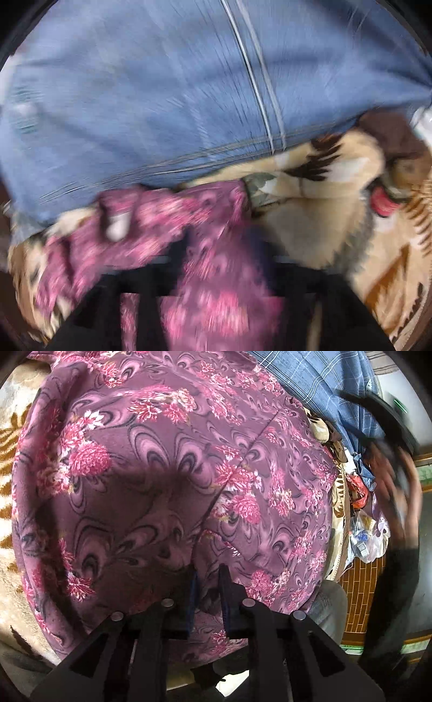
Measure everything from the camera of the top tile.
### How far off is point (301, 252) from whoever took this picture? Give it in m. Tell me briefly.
Point (301, 252) sits 0.166 m from the camera.

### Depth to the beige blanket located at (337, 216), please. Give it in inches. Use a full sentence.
The beige blanket located at (337, 216) is at a depth of 6.6 in.

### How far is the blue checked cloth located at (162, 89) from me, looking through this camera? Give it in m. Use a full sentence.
From the viewpoint of this photo, the blue checked cloth located at (162, 89) is 0.157 m away.

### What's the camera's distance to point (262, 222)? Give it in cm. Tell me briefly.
Along the camera's viewing axis, point (262, 222) is 19.4 cm out.

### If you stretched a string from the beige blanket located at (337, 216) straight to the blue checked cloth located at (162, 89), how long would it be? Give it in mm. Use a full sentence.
The beige blanket located at (337, 216) and the blue checked cloth located at (162, 89) sit about 259 mm from each other.

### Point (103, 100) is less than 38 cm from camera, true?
yes

